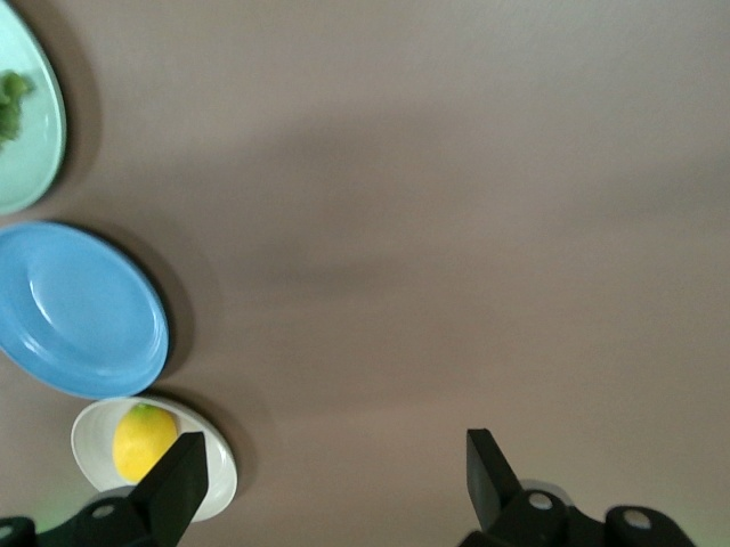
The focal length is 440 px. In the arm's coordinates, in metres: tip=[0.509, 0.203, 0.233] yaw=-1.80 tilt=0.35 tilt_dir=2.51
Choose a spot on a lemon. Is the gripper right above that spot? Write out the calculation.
Lemon: at (144, 439)
Spot straight below the gripper: (391, 229)
Offset right in the image: about -0.251 m
Offset up in the image: about -0.223 m
Image right, in the arm's axes = (cos(yaw), sin(yaw)) = (cos(-1.80), sin(-1.80)) = (-0.227, -0.974)
Image up, in the arm's axes = (-sin(yaw), cos(yaw)) = (0.974, -0.227)
Move = offset right * image right + offset up * image up = -0.251 * (-0.227, -0.974) + (-0.223) * (0.974, -0.227) = (-0.160, 0.295) m
Goal = tip + move = (0.509, 0.203) + (-0.160, 0.295) = (0.349, 0.498) m
Length of the move = sqrt((-0.160)^2 + 0.295^2) = 0.336 m
Lined up (within 0.02 m)? 0.336 >= 0.02, so no
